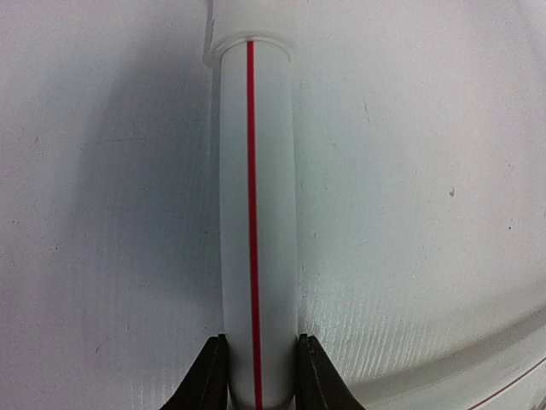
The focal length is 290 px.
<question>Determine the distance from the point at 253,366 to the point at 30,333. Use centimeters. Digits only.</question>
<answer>10.6</answer>
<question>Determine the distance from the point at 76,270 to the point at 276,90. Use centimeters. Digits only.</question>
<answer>10.4</answer>
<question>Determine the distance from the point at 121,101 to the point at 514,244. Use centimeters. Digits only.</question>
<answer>23.0</answer>
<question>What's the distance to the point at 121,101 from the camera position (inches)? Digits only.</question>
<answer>4.2</answer>
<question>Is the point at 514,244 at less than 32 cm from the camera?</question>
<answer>yes</answer>
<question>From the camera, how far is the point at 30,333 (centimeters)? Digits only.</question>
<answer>9.2</answer>
